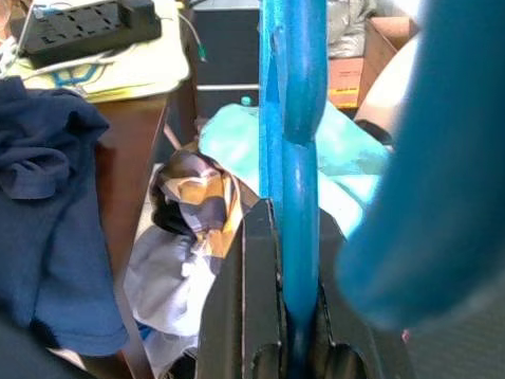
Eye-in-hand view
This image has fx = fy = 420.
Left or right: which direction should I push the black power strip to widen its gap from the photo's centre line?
Left.

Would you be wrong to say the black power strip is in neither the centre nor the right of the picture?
No.

